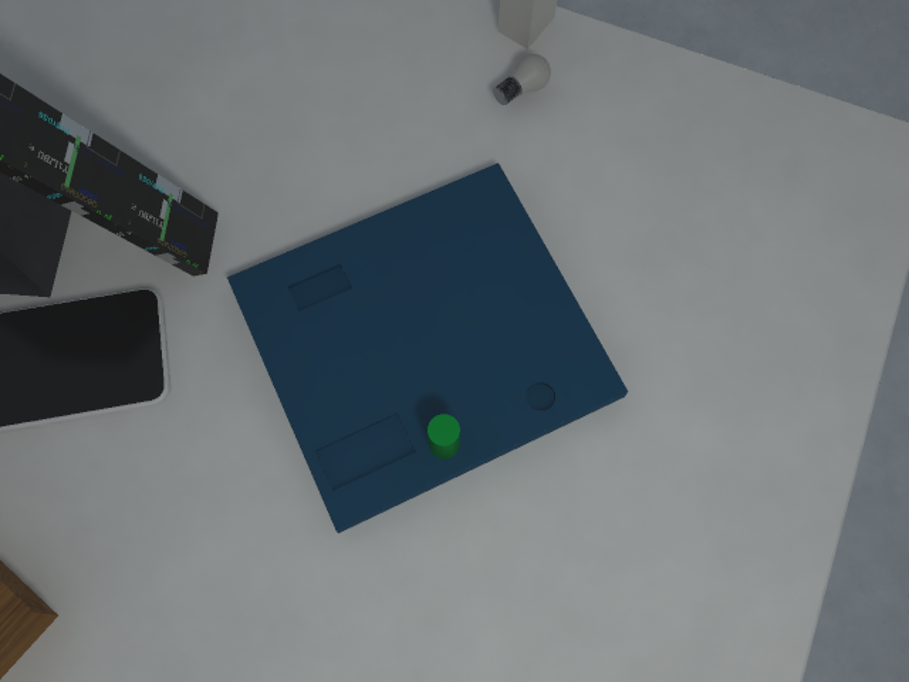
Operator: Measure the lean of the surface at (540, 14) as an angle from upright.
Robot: About 0°
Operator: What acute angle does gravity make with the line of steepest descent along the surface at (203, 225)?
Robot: About 29°
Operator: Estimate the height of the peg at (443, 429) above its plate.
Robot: About 3.3 cm
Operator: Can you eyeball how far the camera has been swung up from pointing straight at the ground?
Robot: About 20°
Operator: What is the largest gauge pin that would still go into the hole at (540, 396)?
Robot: About 1.7 cm
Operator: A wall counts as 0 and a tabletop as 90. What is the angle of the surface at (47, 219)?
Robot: About 0°
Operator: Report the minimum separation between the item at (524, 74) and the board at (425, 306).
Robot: About 4.4 cm
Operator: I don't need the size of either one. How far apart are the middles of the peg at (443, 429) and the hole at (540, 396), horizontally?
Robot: About 6.2 cm
